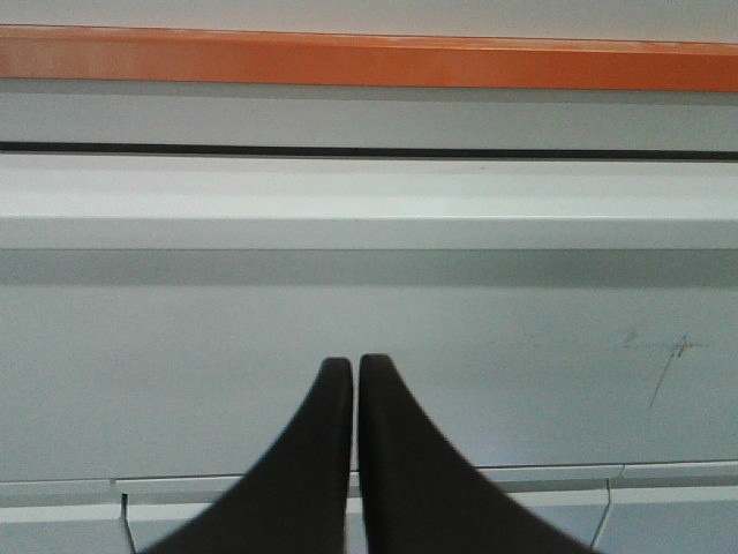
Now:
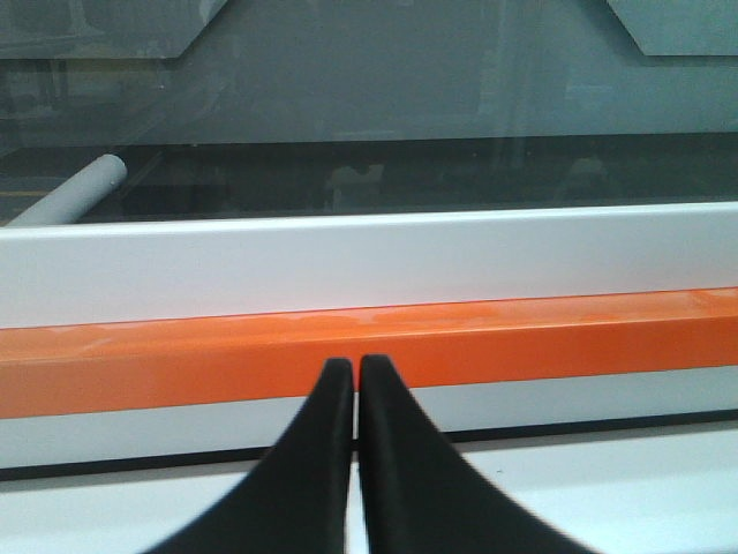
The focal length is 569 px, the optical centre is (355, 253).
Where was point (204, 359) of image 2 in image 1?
[292, 46]
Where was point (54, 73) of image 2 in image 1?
out of view
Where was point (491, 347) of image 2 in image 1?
[497, 56]
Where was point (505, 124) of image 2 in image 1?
out of view
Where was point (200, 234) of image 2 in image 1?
out of view
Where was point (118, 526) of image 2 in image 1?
[226, 173]
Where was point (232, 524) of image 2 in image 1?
on the gripper
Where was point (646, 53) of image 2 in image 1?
out of view
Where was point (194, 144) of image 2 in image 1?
out of view
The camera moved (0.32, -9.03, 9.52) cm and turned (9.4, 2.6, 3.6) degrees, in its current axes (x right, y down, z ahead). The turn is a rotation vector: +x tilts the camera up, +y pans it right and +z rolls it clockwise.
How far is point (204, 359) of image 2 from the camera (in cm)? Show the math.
Match in image 1: (292, 46)
Lens distortion: small
Corrected for the turn = (292, 46) rotated by (-9.4, -2.6, -3.6) degrees = (259, 151)
Parallax in y = 151 - 359 = -208 px
Pixels from centre = 151 - 253 = -102 px
Depth = (focal length · move down - pixels from centre · move ahead) / parallax = (569 · (-9.03) - (-102) · 9.52) / (-208) = (-5138.07 - (-971.04)) / (-208) = -4167.03 / (-208) = 20.0 cm
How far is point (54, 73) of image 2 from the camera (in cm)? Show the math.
Match in image 1: out of view, so can't triangulate
Depth by eye ≈ 83.6 cm
